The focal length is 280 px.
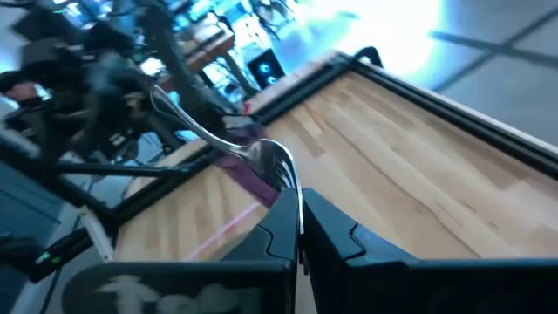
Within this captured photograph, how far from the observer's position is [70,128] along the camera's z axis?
367mm

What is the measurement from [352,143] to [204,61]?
1280 mm

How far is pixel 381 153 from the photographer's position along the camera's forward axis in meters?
0.48

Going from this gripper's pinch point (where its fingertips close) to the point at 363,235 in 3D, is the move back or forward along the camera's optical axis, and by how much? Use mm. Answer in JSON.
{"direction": "back", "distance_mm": 41}

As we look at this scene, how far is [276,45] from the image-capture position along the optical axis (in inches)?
138.64

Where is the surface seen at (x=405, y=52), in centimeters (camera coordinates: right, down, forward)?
(96.4, -75.9, 210.4)

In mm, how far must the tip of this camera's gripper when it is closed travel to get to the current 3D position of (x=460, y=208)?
339

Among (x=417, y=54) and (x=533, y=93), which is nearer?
(x=533, y=93)

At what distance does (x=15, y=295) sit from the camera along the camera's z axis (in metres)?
2.43

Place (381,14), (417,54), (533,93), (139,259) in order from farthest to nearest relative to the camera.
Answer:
1. (381,14)
2. (417,54)
3. (533,93)
4. (139,259)

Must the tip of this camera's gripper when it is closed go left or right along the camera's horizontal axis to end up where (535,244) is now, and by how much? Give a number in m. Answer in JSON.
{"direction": "right", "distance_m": 0.264}

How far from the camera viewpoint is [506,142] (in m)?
0.37

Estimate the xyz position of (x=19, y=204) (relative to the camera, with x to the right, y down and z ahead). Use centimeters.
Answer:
(-258.9, 50.4, 283.0)

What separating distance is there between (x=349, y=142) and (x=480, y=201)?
9.29 inches

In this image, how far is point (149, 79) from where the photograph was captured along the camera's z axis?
0.36m

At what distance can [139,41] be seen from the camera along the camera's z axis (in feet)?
1.60

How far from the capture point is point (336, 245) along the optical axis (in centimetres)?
6.4

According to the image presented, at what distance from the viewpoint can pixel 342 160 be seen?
1.701 feet

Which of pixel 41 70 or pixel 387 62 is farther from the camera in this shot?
pixel 387 62

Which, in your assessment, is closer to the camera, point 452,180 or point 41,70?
point 41,70

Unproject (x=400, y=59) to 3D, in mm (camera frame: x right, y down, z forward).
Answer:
(912, -697, 2075)

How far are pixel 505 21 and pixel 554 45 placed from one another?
16.70 inches

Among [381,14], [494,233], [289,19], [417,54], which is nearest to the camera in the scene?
[494,233]

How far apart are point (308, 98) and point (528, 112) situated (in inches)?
49.23

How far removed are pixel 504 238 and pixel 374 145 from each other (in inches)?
9.24

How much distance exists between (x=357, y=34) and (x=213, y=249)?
8.801ft

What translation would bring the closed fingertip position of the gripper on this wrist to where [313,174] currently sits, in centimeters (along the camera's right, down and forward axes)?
(5.8, 1.7, 42.0)
